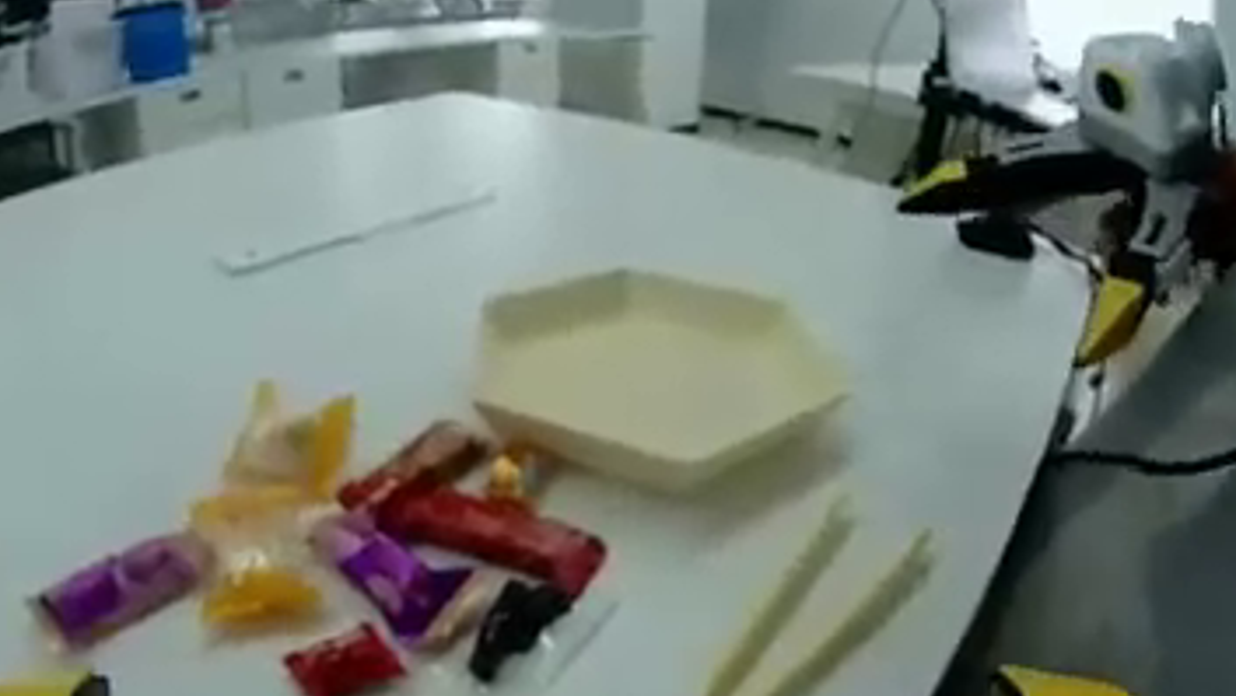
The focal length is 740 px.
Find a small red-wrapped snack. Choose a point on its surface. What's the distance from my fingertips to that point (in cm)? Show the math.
Where the fingertips would meet: pixel (528, 651), depth ≈ 12.4 cm
Small red-wrapped snack: pixel (484, 529), depth ≈ 30.5 cm
Ahead = object depth - fingertip depth = 30.5 - 12.4 = 18.1 cm
Right of the fingertips ≈ -2.2 cm
Down from the fingertips ≈ 1.8 cm
Distance = √(ahead² + right² + down²) = √(18.1² + (-2.2)² + 1.8²) = 18.3 cm
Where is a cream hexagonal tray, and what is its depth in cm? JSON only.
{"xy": [646, 375], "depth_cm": 43.6}
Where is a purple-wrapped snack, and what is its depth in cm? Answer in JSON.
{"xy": [127, 585], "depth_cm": 25.9}
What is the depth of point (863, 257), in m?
0.65
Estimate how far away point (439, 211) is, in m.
0.73
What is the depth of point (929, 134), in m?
1.01
